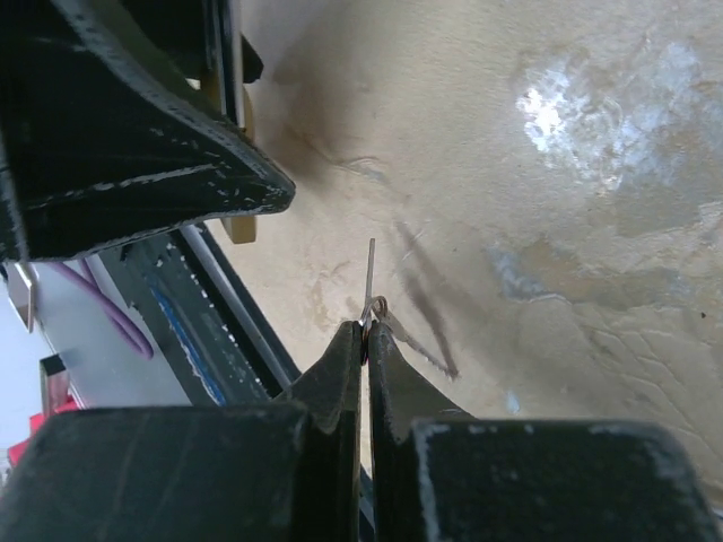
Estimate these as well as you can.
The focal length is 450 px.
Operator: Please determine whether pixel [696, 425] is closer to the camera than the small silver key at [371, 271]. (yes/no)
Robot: yes
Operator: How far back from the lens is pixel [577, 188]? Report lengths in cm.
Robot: 12.0 cm
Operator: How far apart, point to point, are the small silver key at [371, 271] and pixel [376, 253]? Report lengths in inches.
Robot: 0.3 in
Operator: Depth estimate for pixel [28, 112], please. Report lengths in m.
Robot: 0.092 m
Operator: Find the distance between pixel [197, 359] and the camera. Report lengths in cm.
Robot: 32.0 cm
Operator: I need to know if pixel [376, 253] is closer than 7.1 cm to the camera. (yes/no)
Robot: no
